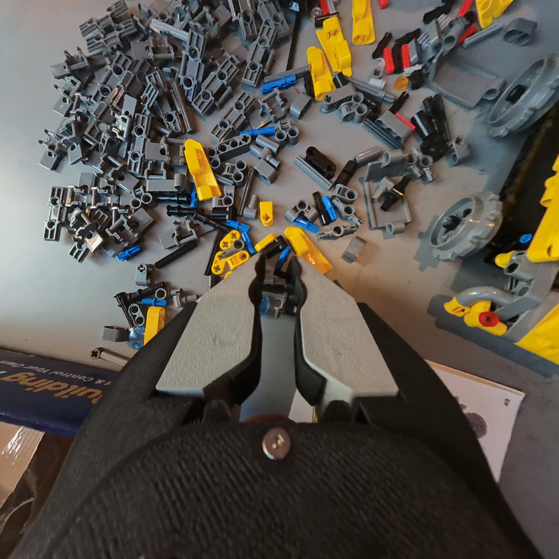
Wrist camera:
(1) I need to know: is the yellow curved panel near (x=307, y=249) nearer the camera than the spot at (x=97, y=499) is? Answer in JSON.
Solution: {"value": false}
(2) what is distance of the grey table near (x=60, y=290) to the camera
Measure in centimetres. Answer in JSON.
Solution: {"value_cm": 16.6}
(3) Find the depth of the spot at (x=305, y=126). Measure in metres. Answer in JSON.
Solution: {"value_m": 0.160}
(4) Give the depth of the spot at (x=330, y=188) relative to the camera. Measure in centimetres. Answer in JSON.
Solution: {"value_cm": 15.5}
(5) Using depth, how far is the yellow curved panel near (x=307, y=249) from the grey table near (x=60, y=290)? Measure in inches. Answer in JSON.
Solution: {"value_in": 6.9}
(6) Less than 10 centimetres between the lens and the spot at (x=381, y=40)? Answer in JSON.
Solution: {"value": false}
